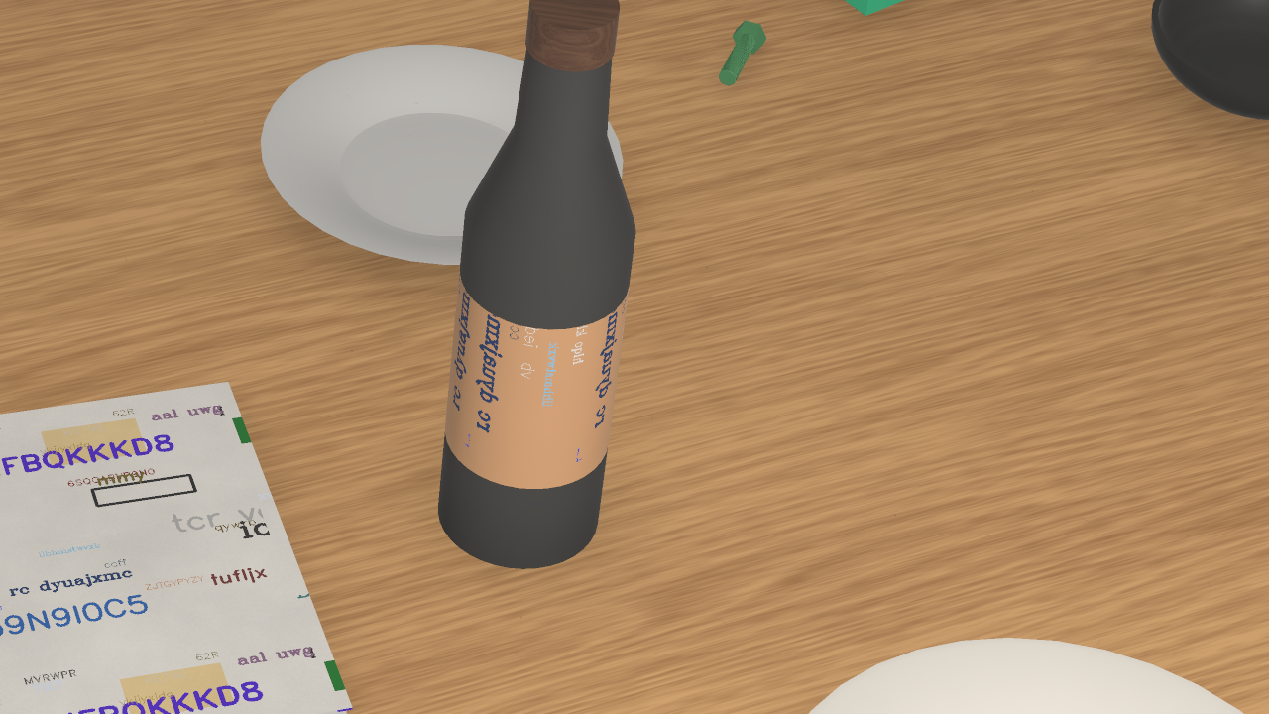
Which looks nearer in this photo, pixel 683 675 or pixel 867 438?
pixel 683 675

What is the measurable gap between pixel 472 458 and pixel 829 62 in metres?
0.365

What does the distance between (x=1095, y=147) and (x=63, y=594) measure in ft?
1.717

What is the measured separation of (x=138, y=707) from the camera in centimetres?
121.0

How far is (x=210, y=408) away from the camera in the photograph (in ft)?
4.366

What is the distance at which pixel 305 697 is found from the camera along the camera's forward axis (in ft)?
4.008

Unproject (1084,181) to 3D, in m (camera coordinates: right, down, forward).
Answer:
(0.193, -0.075, 1.513)

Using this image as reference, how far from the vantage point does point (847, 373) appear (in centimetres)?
140.0

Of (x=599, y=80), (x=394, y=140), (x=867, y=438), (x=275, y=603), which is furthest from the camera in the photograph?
(x=394, y=140)

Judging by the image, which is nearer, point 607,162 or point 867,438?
point 607,162

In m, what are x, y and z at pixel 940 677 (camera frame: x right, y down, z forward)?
(0.109, 0.114, 1.254)

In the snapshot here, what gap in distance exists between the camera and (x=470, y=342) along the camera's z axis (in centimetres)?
124.1

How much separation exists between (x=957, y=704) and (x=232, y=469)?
281 mm

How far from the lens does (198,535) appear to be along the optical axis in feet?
4.192

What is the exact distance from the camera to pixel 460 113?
1.497 meters

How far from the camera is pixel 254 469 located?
4.289 ft

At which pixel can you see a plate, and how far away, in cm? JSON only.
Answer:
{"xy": [395, 145], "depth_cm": 147.6}

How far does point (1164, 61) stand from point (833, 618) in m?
0.382
